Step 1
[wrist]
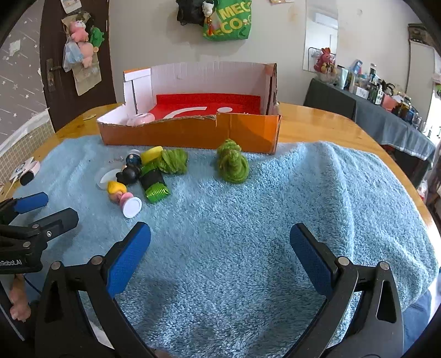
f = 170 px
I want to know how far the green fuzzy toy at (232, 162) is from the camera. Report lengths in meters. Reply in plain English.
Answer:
I'd estimate 0.151 m.
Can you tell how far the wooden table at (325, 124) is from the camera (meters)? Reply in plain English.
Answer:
I'd estimate 0.326 m.
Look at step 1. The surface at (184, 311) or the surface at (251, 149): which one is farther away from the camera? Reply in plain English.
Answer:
I think the surface at (251, 149).
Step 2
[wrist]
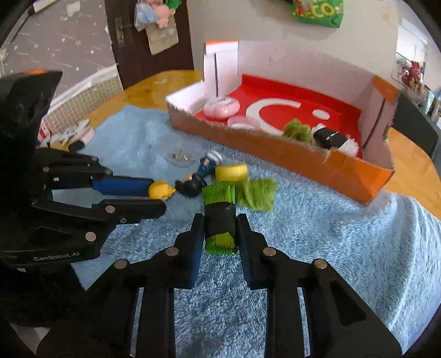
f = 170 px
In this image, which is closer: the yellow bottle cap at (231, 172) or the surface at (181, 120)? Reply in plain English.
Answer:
That's the yellow bottle cap at (231, 172).
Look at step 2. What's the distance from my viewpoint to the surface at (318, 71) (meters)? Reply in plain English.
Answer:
The depth is 0.214 m.
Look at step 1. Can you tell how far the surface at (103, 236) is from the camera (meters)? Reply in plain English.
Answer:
The depth is 0.116 m.
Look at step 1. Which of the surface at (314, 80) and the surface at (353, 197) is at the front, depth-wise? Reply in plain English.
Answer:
It looks like the surface at (353, 197) is nearer.
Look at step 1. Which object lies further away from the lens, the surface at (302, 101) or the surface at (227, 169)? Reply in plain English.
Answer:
The surface at (302, 101) is the more distant one.
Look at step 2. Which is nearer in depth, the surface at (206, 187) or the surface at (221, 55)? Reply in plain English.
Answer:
The surface at (206, 187) is closer to the camera.
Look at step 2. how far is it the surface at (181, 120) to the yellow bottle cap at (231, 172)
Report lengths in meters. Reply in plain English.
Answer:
Close to 0.103 m.
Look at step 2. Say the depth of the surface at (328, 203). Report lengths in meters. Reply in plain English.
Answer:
It's 0.131 m away.
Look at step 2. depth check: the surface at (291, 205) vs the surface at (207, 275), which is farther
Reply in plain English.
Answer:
The surface at (291, 205) is further away.
